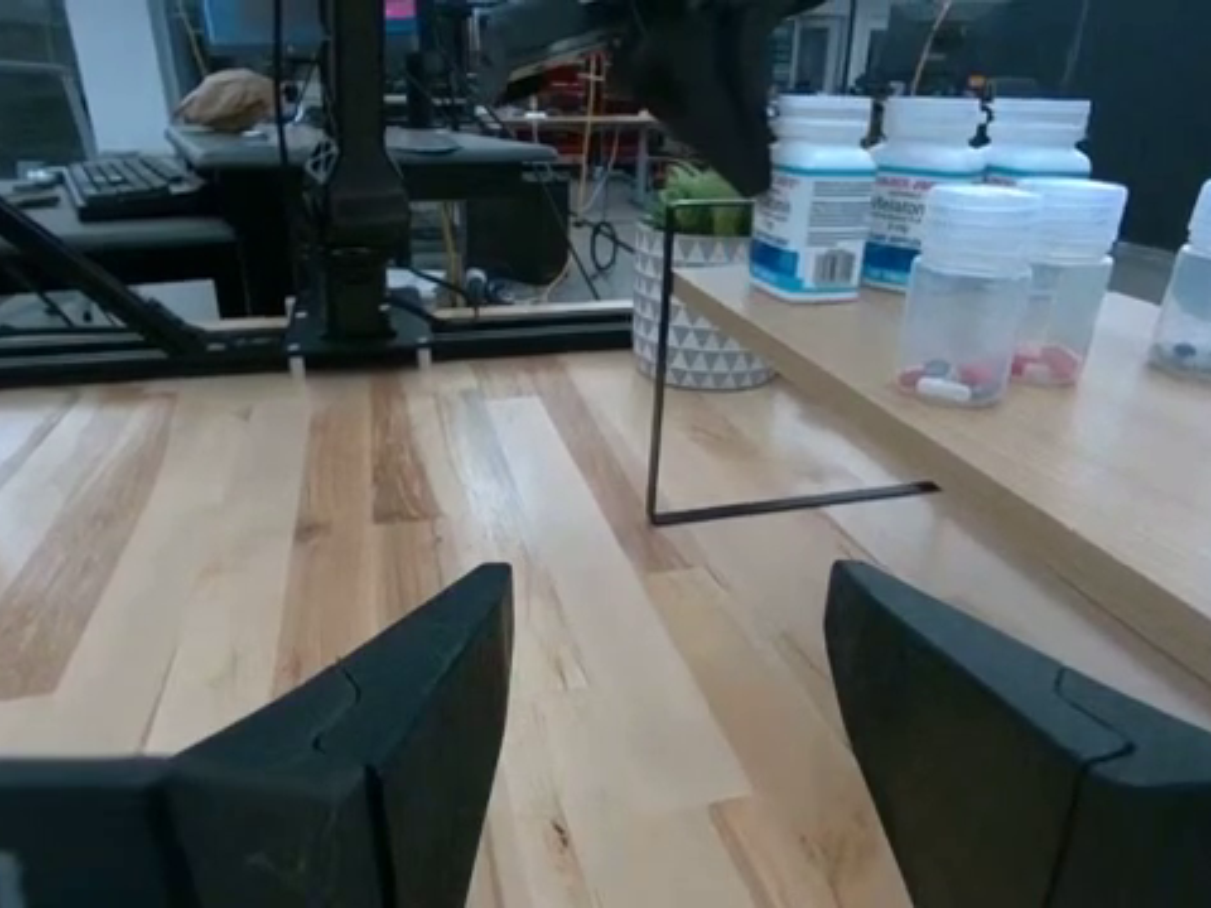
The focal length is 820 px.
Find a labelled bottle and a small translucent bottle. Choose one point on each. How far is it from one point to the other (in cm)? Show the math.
Labelled bottle: at (927, 160), depth ≈ 36.2 cm
Small translucent bottle: at (972, 268), depth ≈ 23.6 cm
Offset across the image ≈ 8.7 cm
Depth offset = 36.2 - 23.6 = 12.6 cm
Total distance = √(offset across the image² + depth offset²) = √(8.7² + 12.6²) = 15.3 cm
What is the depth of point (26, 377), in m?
0.653
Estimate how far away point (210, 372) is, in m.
0.688
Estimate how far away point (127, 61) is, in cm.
357.9
